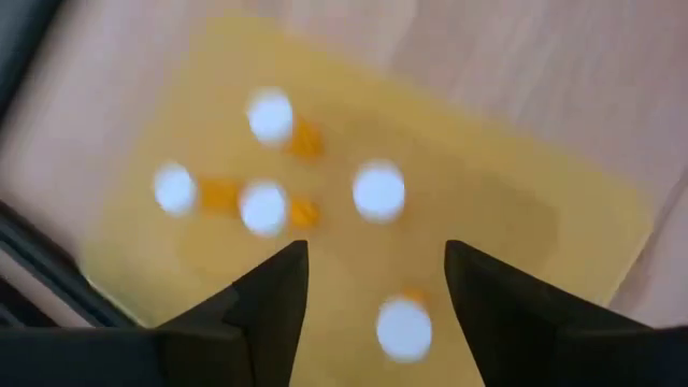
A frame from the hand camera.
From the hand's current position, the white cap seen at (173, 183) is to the left.
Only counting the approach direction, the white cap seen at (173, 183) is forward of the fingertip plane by 8.7cm.
